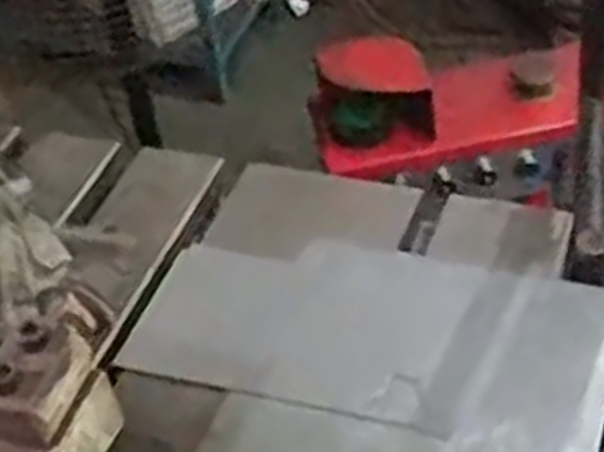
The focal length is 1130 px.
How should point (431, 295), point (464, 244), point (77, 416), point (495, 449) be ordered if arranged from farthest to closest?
1. point (464, 244)
2. point (431, 295)
3. point (495, 449)
4. point (77, 416)

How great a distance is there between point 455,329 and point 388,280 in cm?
7.6

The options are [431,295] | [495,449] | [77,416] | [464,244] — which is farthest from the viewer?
[464,244]

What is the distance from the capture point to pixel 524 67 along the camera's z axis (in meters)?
1.371

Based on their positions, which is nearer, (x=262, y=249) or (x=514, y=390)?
(x=514, y=390)

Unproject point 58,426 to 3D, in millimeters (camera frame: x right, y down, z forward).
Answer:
(-132, 109, 643)

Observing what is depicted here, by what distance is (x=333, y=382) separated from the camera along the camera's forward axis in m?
0.798

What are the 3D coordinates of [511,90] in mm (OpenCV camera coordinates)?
(261, -169, 1386)

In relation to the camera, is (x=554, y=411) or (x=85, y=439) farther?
(x=554, y=411)

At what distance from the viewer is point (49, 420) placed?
2.088 feet

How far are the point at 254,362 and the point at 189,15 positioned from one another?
6.632 ft

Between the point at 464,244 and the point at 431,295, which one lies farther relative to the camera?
the point at 464,244

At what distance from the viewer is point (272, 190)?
38.82 inches

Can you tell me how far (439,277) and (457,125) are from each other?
56.2 cm

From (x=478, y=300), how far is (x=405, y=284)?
2.31 inches

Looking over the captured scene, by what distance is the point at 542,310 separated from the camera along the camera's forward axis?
2.694 ft

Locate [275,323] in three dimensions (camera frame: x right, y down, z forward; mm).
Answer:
(-18, 71, 832)

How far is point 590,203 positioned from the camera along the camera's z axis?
91.1 cm

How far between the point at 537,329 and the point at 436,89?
0.598 m

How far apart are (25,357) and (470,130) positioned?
85.4 cm

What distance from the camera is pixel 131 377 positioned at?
83.2 centimetres

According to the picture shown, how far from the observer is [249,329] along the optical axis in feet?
2.719

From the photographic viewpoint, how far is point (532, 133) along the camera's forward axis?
139.5 cm
